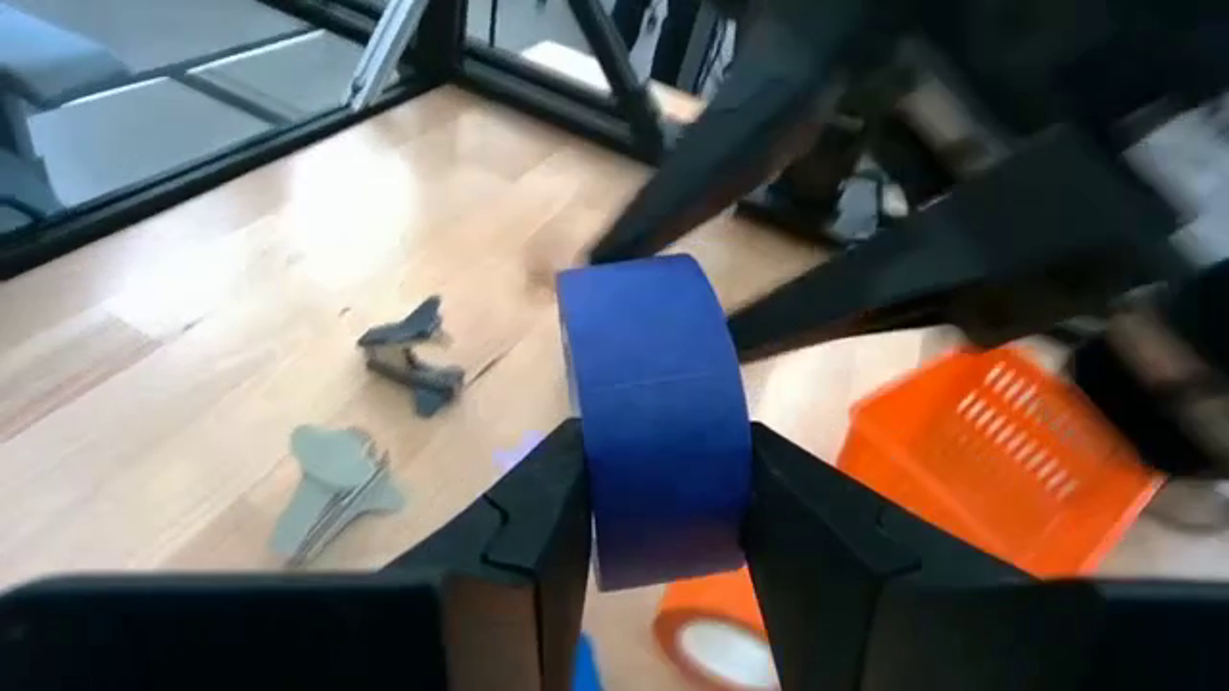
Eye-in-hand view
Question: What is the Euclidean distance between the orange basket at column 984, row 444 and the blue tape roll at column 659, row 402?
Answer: 36.9 cm

